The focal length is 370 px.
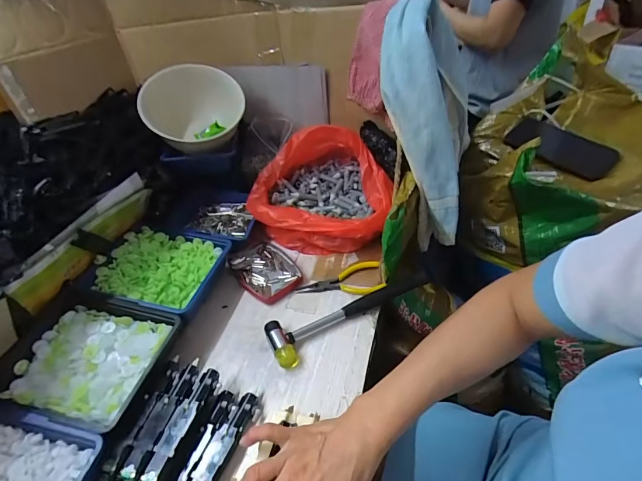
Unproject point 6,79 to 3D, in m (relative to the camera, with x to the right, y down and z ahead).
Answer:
(-0.491, -0.251, 0.577)

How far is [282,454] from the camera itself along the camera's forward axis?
32.7cm

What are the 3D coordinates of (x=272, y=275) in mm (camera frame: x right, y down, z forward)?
(-75, 54, 572)

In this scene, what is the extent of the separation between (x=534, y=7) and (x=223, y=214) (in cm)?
93.7

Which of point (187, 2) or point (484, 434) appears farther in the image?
point (187, 2)

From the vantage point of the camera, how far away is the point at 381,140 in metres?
0.66

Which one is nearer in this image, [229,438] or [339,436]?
[339,436]

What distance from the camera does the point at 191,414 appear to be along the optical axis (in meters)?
0.38

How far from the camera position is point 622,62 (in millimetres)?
778

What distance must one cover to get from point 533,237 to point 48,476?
675 millimetres

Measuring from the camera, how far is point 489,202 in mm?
588

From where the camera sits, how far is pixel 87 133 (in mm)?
602

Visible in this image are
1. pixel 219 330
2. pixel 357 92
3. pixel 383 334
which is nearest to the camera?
pixel 219 330

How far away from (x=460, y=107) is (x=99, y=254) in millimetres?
571

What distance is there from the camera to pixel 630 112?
2.160 ft

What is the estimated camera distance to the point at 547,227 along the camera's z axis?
569 millimetres

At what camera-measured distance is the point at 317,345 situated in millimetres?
467

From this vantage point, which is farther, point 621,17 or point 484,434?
point 621,17

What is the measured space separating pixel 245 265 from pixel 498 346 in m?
0.38

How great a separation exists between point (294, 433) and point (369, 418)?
7.2 cm

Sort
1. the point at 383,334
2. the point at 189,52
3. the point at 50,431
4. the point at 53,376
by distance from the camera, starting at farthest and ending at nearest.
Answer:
the point at 383,334 > the point at 189,52 > the point at 53,376 > the point at 50,431

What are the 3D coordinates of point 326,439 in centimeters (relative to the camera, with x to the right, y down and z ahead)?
(0.5, 17.6, 32.8)

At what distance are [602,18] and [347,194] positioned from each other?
1.69 metres
